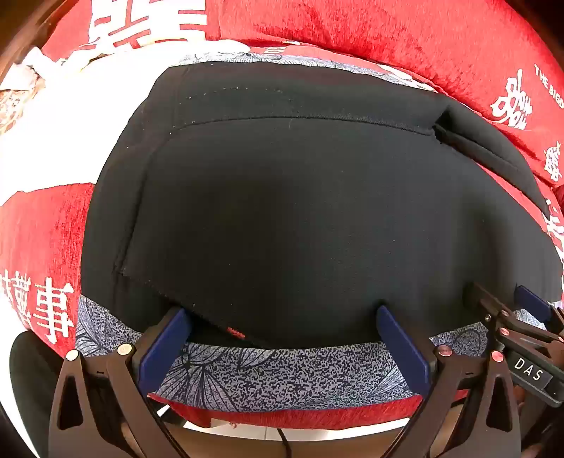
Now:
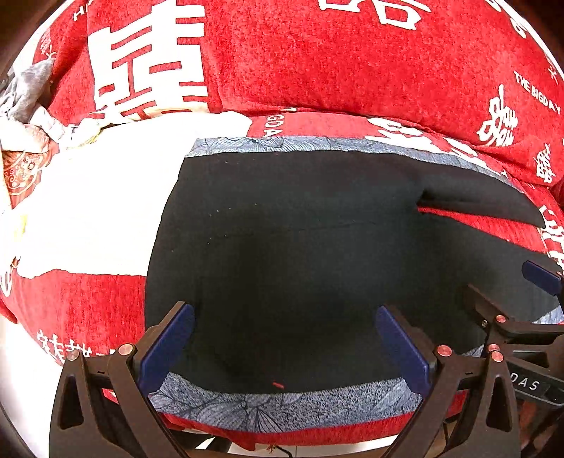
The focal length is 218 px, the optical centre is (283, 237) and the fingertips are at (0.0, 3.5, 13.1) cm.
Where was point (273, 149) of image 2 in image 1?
[269, 60]
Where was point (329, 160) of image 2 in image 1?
[334, 73]
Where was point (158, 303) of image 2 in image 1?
[99, 211]
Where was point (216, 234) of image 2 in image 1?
[183, 122]
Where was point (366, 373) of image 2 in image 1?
[370, 328]
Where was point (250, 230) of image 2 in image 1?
[227, 116]
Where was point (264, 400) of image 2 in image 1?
[213, 356]
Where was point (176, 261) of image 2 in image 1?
[130, 156]
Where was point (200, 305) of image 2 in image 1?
[139, 207]
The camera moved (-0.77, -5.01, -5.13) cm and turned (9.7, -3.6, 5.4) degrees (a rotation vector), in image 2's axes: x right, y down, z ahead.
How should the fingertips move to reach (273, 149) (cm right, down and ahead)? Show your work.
Same point in image 1: (269, 60)
Lens distortion: too large to triangulate
Estimated depth ≈ 27.3 cm
Right of the camera ≈ -1.3 cm
Down from the camera ≈ -11.8 cm
Offset = (right, down, depth) − fingertips = (-1.3, -11.8, 27.3) − (0.0, 3.5, 13.1) = (-1.3, -15.3, 14.2) cm
Between the fingers? no
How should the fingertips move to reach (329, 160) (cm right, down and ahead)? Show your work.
Same point in image 1: (334, 73)
Lens distortion: too large to triangulate
Estimated depth ≈ 25.3 cm
Right of the camera ≈ 5.8 cm
Down from the camera ≈ -9.5 cm
Offset = (right, down, depth) − fingertips = (5.8, -9.5, 25.3) − (0.0, 3.5, 13.1) = (5.8, -13.0, 12.2) cm
Between the fingers? no
